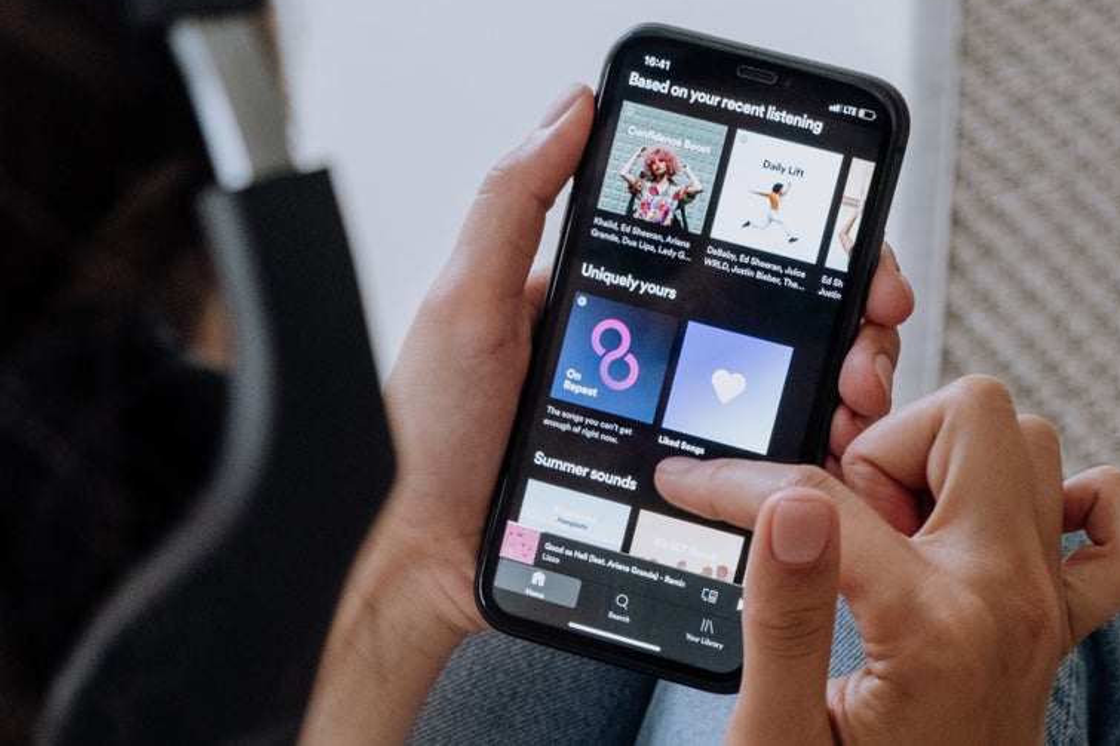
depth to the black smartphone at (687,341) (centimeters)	38.6
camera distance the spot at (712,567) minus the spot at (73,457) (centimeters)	15.5
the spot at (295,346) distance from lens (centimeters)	22.2
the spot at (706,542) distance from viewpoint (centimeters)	38.3
